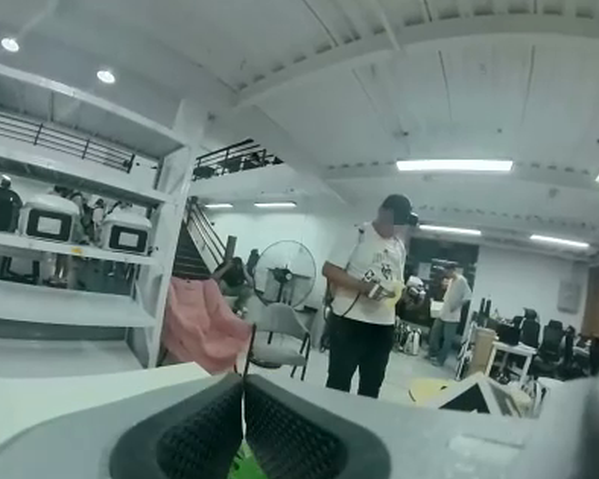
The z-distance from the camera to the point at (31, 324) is 2.9 ft.
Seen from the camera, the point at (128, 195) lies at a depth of 4.3 ft.
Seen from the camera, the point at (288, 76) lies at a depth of 6.1 ft.
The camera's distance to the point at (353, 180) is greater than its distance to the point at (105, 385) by 11.2 ft.
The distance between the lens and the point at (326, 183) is 13.2 ft.
